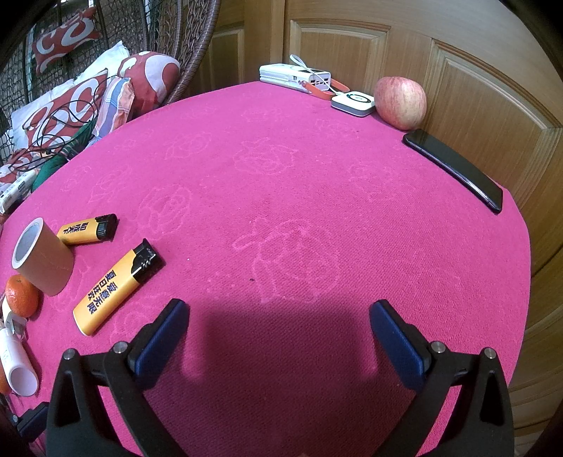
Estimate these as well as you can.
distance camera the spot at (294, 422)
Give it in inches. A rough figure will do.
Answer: 3 inches
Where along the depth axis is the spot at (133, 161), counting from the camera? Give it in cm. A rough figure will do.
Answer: 21 centimeters
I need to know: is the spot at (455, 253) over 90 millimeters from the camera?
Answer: yes
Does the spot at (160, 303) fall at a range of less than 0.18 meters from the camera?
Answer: yes
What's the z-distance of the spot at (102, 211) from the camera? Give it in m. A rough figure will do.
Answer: 0.16 meters
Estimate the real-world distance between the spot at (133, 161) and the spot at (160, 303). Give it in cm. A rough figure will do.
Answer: 19 centimeters
